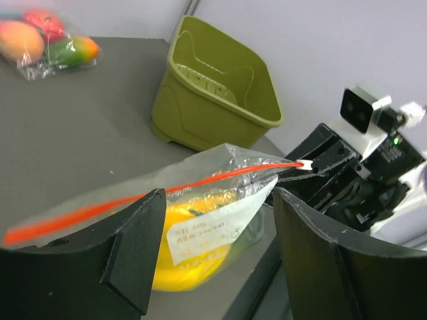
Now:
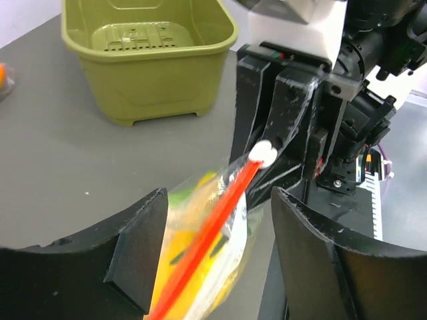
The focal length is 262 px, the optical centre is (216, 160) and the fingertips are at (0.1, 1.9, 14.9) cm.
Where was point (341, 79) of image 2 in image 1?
[363, 166]
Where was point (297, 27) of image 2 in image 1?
[356, 133]
